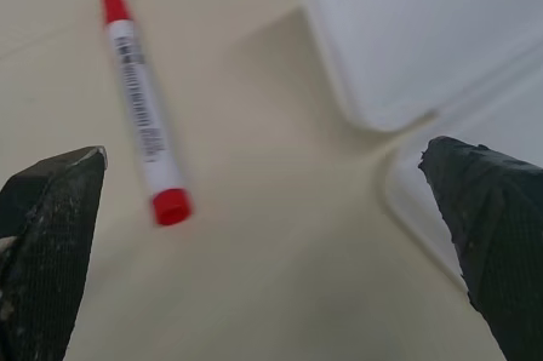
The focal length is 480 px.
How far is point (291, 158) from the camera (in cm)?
17.7
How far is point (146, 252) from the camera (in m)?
0.16
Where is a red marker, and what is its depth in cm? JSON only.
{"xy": [161, 172], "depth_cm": 17.3}
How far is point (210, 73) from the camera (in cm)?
20.5
